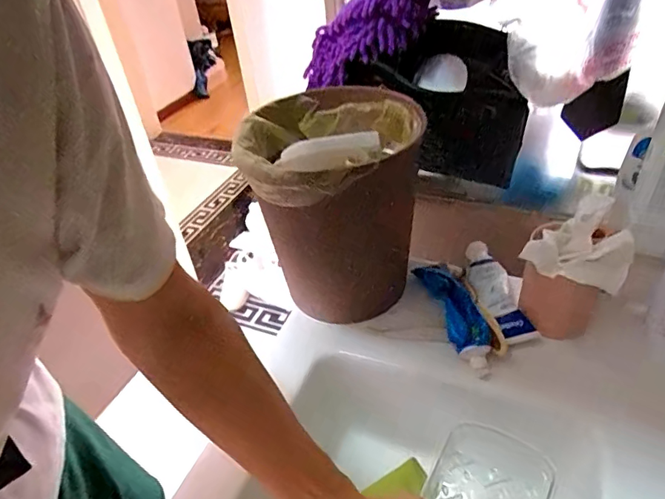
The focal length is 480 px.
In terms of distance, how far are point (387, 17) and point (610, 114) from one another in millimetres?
301

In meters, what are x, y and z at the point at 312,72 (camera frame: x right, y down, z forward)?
(-0.027, -0.236, 0.645)

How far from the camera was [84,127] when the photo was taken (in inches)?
9.53

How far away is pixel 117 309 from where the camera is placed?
365 mm

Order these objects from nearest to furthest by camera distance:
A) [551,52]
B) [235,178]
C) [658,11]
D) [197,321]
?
[197,321] → [658,11] → [551,52] → [235,178]

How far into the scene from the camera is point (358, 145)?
1.478ft

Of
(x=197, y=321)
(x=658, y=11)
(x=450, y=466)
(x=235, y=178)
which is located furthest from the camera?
(x=235, y=178)

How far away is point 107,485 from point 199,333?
0.346 m

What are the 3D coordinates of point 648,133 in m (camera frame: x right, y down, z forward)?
(0.383, -0.141, 0.588)

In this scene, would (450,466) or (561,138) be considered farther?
(561,138)

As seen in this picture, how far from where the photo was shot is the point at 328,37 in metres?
0.611

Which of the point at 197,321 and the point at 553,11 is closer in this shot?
the point at 197,321

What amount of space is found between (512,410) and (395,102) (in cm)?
36.3

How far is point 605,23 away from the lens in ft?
1.527

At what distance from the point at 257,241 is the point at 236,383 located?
1.611 m

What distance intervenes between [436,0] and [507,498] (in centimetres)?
56.5

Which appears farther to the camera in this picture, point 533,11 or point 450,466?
point 533,11

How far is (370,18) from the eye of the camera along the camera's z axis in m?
0.592

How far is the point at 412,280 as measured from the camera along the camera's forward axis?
2.167ft

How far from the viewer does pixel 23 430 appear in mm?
414

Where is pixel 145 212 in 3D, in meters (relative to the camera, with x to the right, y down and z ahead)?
(-0.117, -0.023, 0.304)

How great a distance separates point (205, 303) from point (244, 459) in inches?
5.37

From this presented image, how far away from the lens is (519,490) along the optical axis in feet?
1.517
